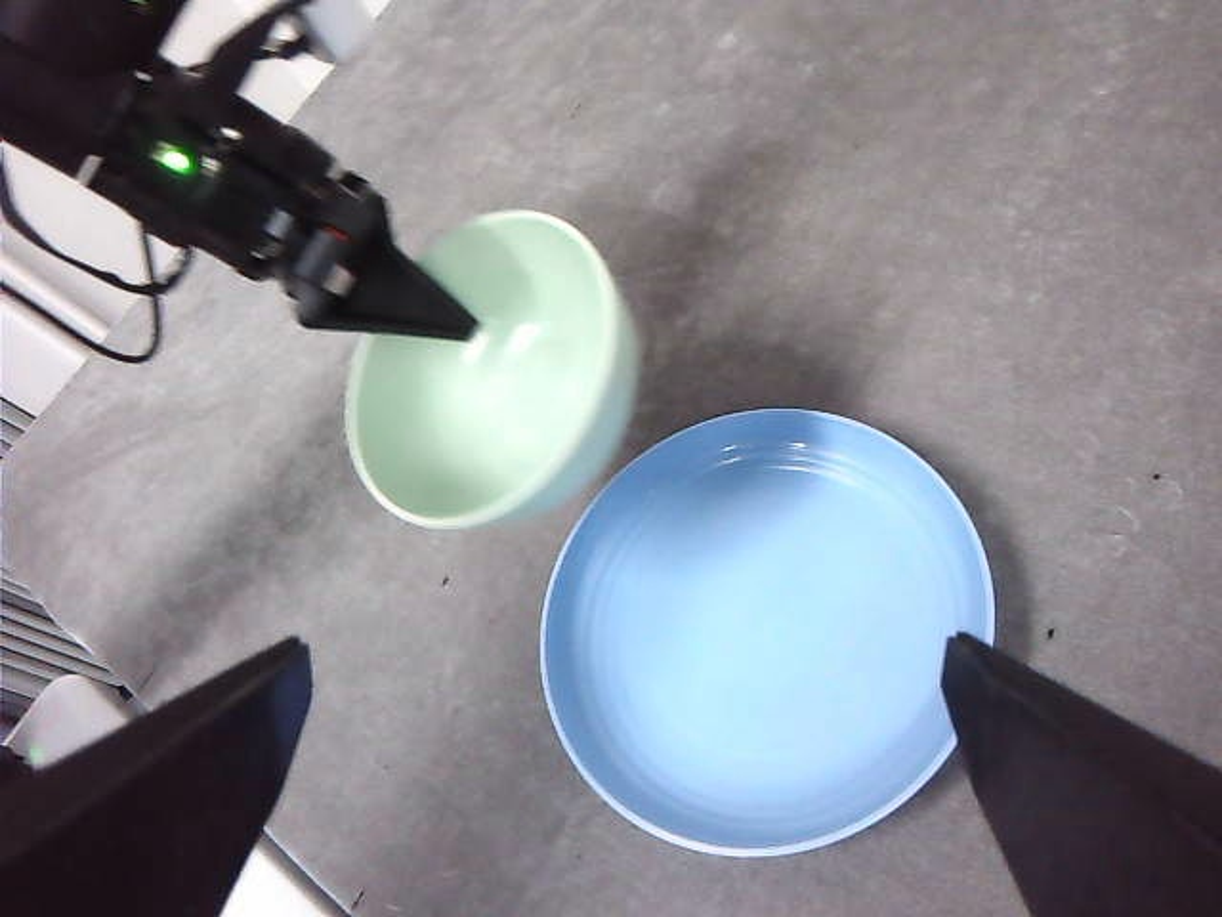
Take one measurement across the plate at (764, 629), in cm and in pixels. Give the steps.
Physical span: about 19.5 cm
Edges: (688, 847), (839, 416)
Span in pixels = sqrt((839 - 688)^2 + (847 - 416)^2) = 457 px
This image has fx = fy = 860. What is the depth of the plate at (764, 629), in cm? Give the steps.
Depth = focal length * physical span / span in pixels = 860 * 19.5 / 457 = 36.7 cm
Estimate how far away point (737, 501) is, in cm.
41.7
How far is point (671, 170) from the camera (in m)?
0.564
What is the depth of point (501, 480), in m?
0.406
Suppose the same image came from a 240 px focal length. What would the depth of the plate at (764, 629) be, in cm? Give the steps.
Depth = focal length * physical span / span in pixels = 240 * 19.5 / 457 = 10.2 cm
